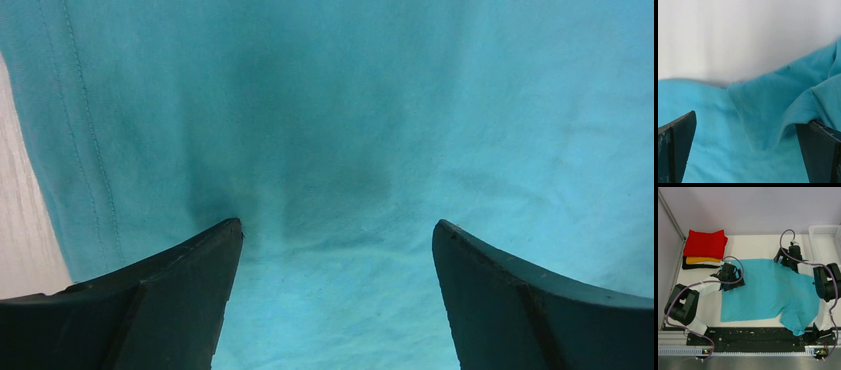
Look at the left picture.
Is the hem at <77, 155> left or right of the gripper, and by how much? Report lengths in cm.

Close to 9.5 centimetres to the left.

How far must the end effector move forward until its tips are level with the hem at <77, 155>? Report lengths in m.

Estimated 0.006 metres.

